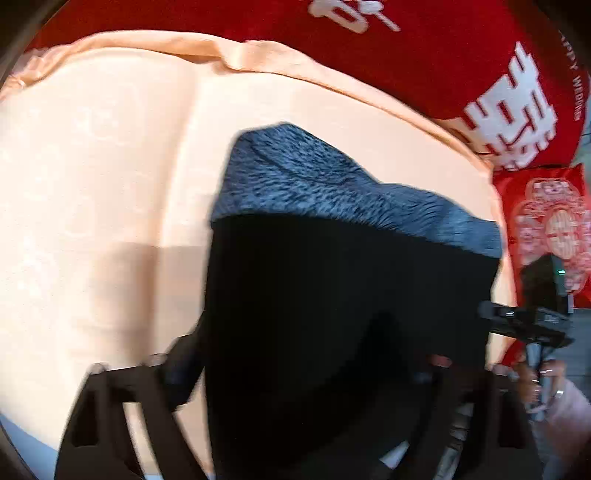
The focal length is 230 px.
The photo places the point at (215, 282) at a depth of 7.9 centimeters.
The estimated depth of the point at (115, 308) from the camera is 12.2 centimeters.
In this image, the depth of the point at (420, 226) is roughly 11.8 centimeters.
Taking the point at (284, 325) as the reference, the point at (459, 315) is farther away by 6.5 centimeters.
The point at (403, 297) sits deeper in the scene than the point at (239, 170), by 2.6 centimeters.
